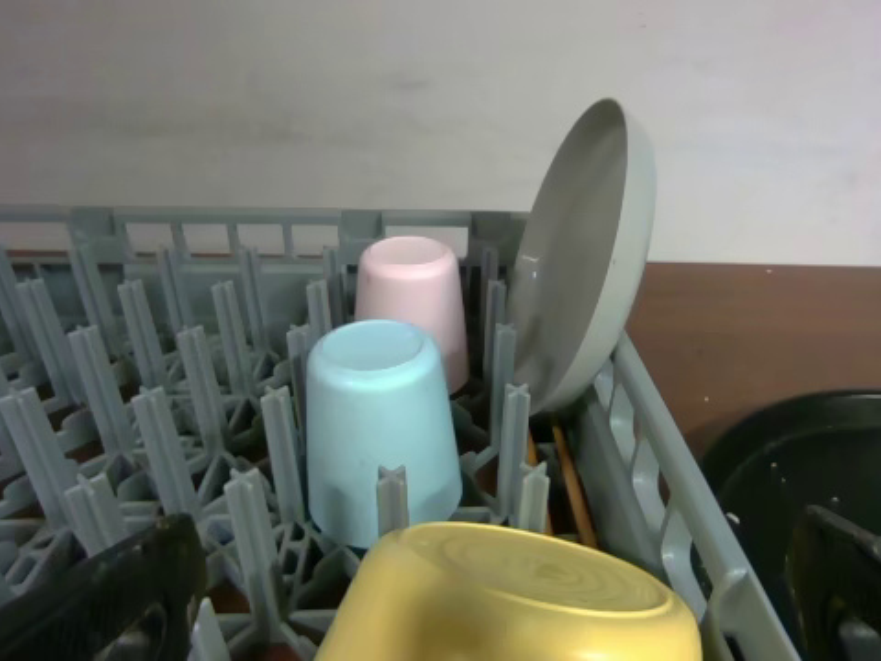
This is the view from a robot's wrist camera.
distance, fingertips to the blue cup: 0.149 metres
